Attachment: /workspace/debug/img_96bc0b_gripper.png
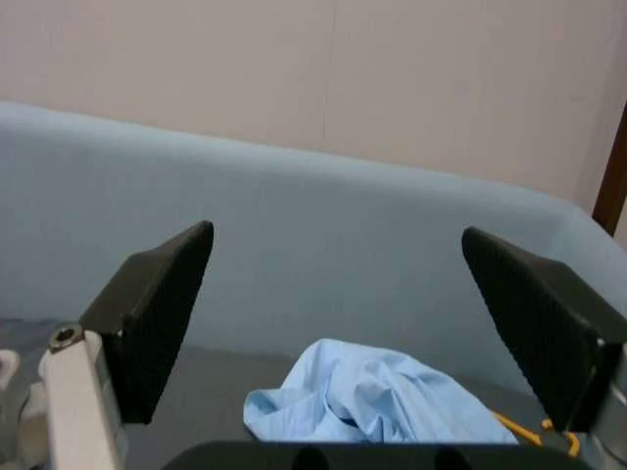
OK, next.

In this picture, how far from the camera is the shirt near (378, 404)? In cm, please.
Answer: 50.6 centimetres
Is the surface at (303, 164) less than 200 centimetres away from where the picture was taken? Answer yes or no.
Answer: yes
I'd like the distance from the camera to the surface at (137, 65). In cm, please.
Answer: 80.0 centimetres
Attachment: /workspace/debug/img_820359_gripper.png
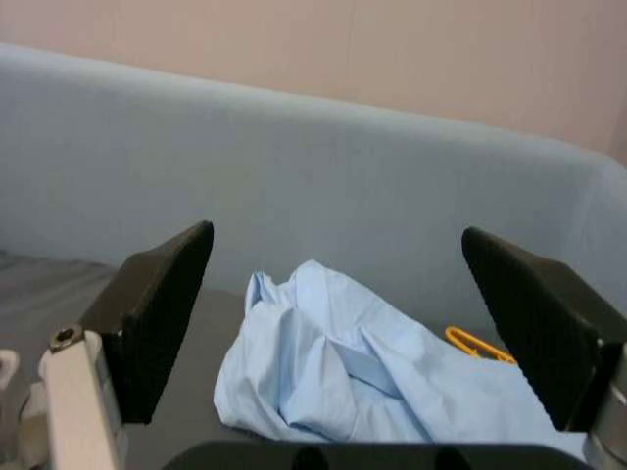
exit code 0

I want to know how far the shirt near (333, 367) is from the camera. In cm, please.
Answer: 46.8 centimetres
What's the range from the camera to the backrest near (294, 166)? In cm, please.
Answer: 74.9 centimetres
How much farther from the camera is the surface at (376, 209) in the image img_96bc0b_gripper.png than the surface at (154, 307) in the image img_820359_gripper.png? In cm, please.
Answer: 66.5 centimetres
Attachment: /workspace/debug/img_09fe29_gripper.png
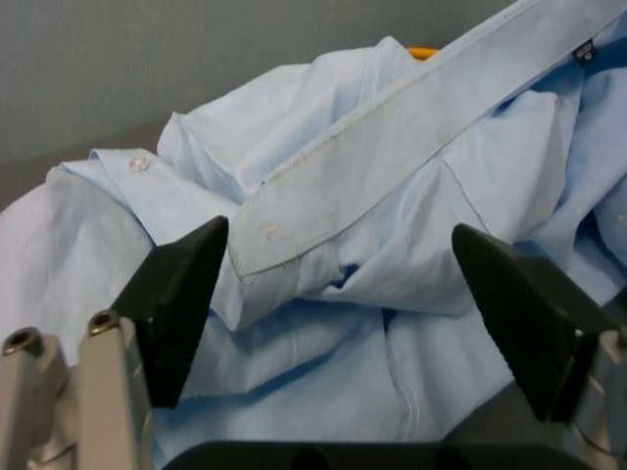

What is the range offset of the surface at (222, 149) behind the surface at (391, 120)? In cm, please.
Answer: 6.1 centimetres
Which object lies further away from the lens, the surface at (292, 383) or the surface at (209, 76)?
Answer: the surface at (209, 76)
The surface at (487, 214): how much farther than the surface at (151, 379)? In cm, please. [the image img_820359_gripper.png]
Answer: 67.5 centimetres
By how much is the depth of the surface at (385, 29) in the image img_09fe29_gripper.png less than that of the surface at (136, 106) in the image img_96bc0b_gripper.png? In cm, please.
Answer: 26.1 centimetres
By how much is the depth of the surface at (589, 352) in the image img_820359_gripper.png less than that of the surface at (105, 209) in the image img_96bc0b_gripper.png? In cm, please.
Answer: 66.4 centimetres
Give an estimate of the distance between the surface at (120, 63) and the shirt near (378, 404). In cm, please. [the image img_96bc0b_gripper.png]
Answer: 83.9 centimetres
